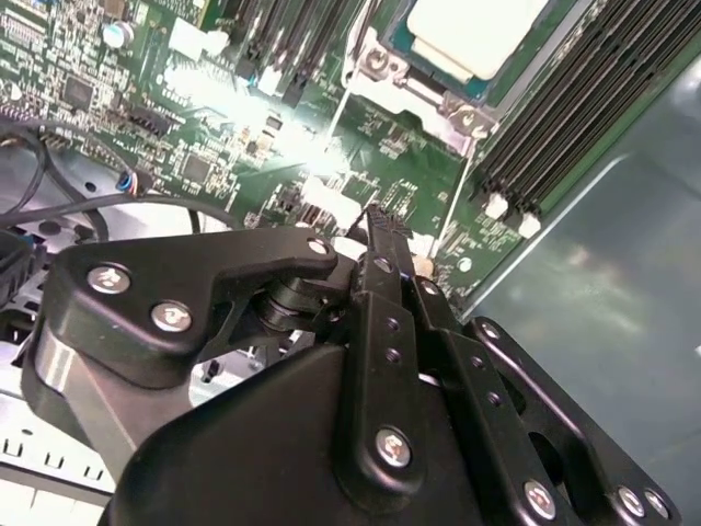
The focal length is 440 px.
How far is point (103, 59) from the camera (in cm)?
18.3
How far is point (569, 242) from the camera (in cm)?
20.1
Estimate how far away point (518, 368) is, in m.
0.107
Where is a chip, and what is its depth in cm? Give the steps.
Pixel: (77, 90)
Edges: (63, 89), (91, 97)
Size in pixels = √((91 - 63)² + (97 - 89)²) = 29 px
Real size ≈ 1.2 cm
Depth = focal length · real size / size in pixels = 440 · 1.2 / 29 = 18.2 cm
